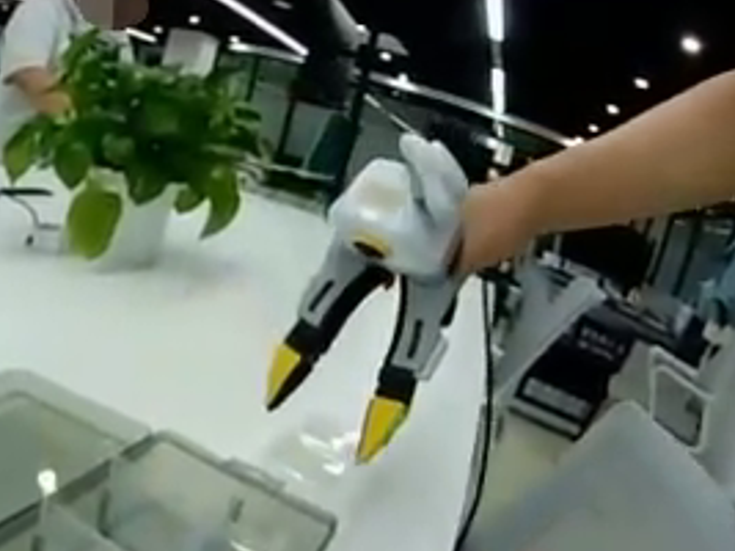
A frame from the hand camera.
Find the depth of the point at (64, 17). ~1.392 m
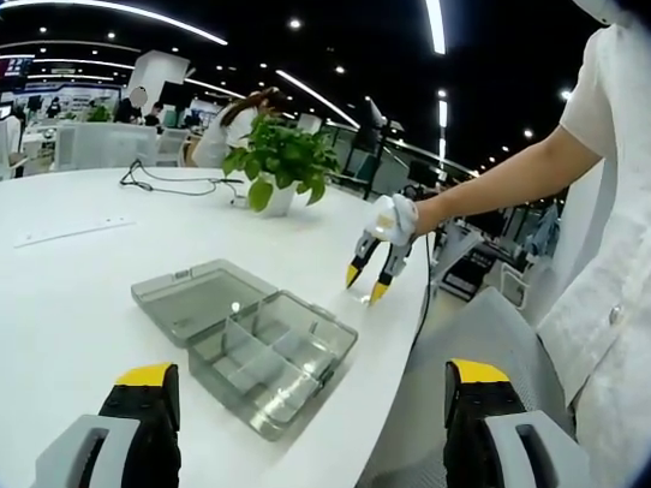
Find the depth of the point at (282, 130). ~0.695 m
